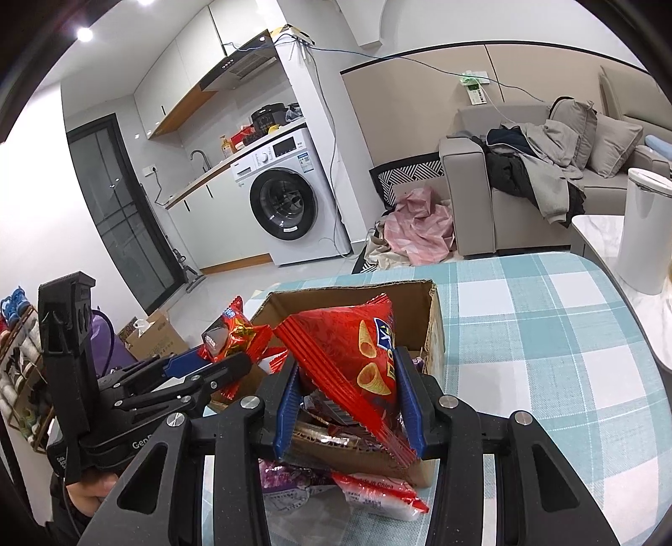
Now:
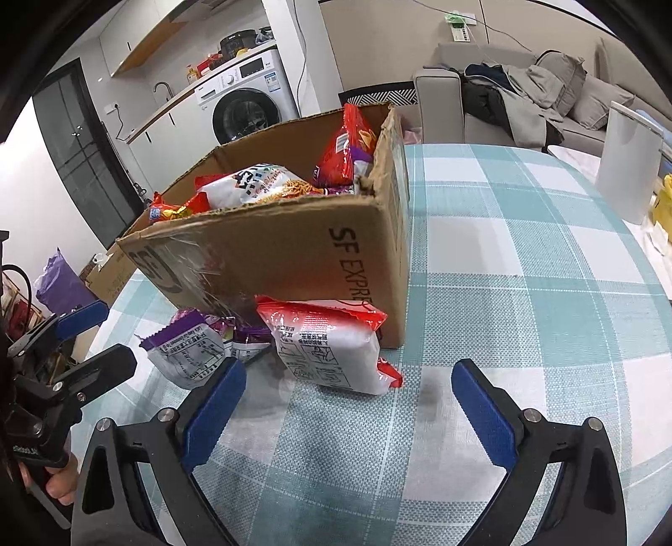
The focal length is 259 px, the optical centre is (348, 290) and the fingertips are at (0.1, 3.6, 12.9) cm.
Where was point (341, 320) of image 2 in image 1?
[390, 493]
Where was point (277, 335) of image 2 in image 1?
[347, 495]
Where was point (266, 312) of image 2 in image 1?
[339, 480]
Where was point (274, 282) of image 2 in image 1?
[343, 464]
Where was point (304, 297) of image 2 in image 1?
[363, 472]
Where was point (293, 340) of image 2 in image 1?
[359, 501]
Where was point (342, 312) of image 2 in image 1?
[391, 489]
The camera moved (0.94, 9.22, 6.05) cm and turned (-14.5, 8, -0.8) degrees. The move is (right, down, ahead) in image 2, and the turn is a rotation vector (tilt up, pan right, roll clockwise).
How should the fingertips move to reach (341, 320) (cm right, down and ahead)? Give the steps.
In image 1: (390, 493)
Lens distortion: too large to triangulate
Estimated depth ~ 11.2 cm
Right of the camera = (x - centre x) * depth / focal length = (341 - 348) * 11.2 / 259 = -0.3 cm
Down from the camera = (y - centre y) * depth / focal length = (320 - 290) * 11.2 / 259 = 1.3 cm
Offset = (right, down, depth) - fingertips = (-0.3, 1.3, 11.2) - (0.1, 3.6, 12.9) = (-0.4, -2.3, -1.7) cm
Between the fingers? no
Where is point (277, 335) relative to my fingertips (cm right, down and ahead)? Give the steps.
In image 1: (347, 495)
Lens distortion: too large to triangulate
Estimated depth ~ 12.2 cm
Right of the camera ~ -3.5 cm
Down from the camera ~ 2.2 cm
Offset = (right, down, depth) - fingertips = (-3.5, 2.2, 12.2) - (0.1, 3.6, 12.9) = (-3.6, -1.4, -0.7) cm
Between the fingers? maybe
